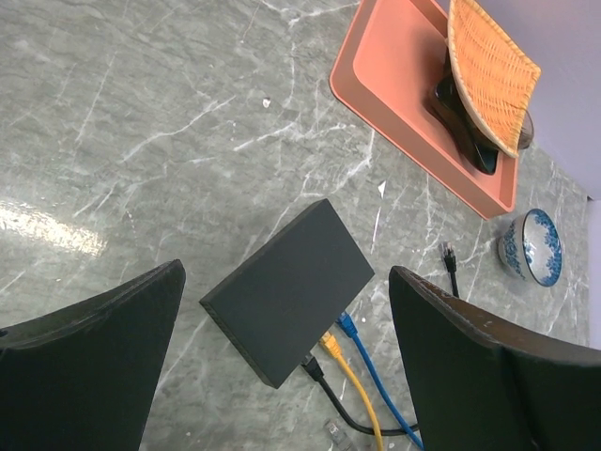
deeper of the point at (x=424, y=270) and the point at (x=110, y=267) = The point at (x=424, y=270)
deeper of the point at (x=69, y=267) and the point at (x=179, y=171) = The point at (x=179, y=171)
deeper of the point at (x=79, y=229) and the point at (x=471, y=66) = The point at (x=471, y=66)
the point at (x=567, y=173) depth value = 78.3 cm
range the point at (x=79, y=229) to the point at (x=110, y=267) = 3.6 cm
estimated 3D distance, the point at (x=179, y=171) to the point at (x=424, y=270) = 32.9 cm
